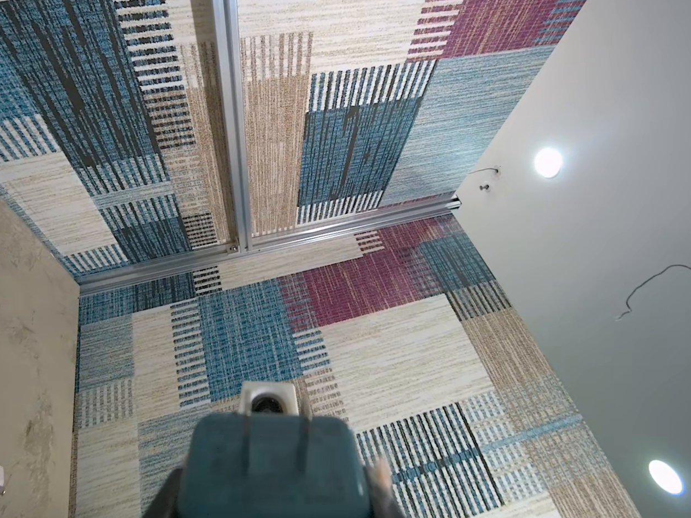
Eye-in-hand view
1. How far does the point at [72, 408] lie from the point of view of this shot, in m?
~0.610 meters
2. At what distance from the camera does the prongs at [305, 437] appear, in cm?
~8.6 centimeters
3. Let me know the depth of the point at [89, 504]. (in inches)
~23.5 inches
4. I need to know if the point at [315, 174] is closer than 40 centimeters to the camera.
No
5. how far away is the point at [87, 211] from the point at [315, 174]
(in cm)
~42.9 centimeters
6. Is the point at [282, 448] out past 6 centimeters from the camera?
Yes
